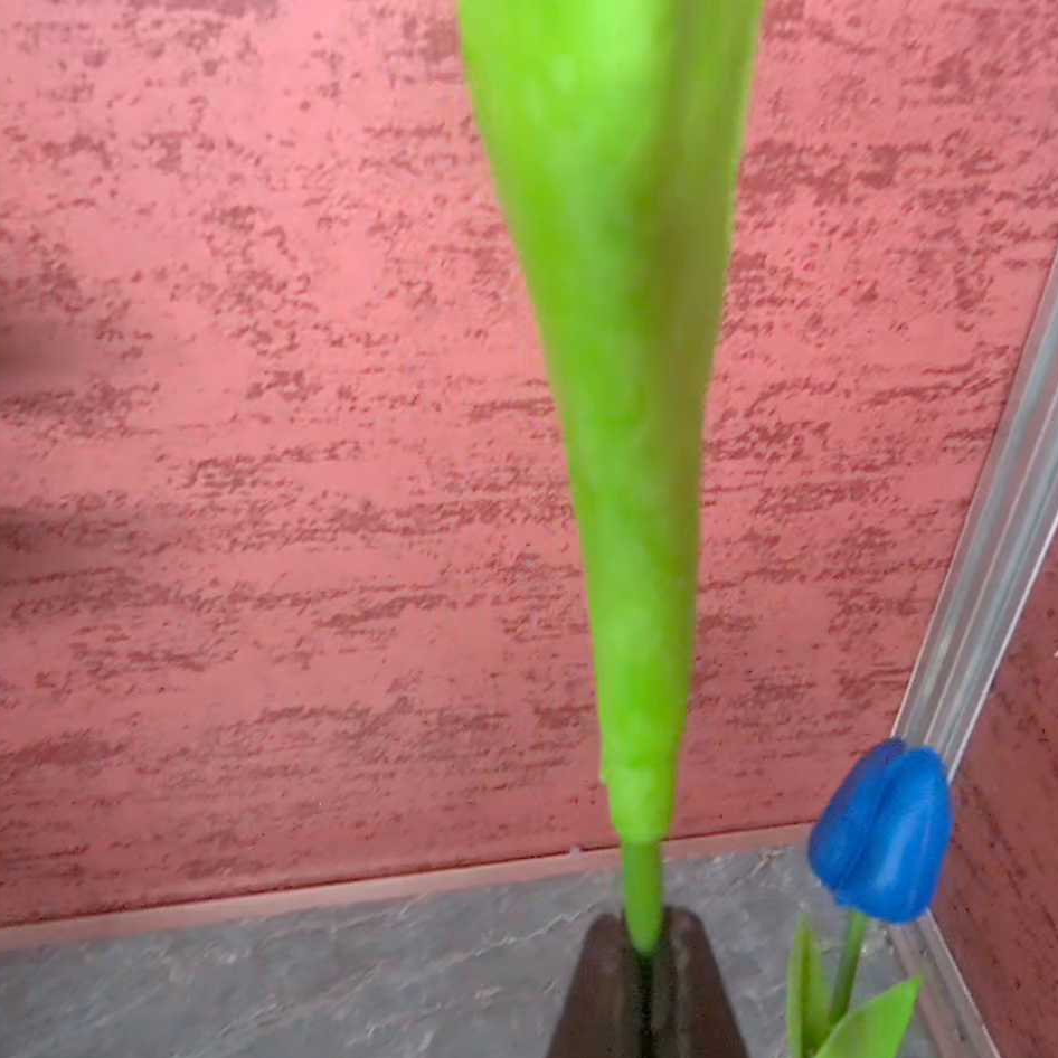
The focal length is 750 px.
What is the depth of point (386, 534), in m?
0.371
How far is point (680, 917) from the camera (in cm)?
9.1
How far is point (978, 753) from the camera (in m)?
0.488
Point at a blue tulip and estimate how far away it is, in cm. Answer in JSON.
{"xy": [878, 846], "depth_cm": 18.9}
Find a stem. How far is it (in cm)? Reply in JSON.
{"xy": [640, 856], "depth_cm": 8.4}
